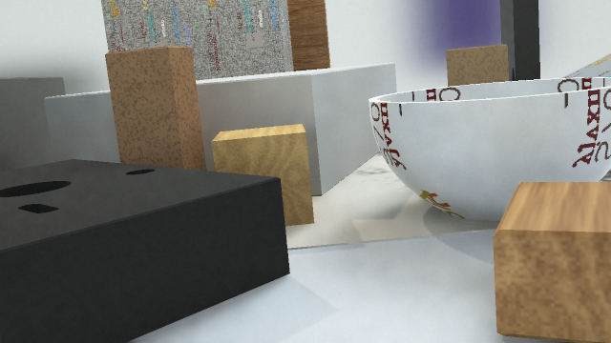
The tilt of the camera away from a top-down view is 80°.
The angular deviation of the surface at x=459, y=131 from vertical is 7°.
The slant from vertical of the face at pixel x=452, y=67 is 0°.
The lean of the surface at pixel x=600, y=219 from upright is 90°.
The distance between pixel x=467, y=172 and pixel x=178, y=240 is 10.1 centimeters.
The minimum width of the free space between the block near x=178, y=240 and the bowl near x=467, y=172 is 5.5 centimeters.
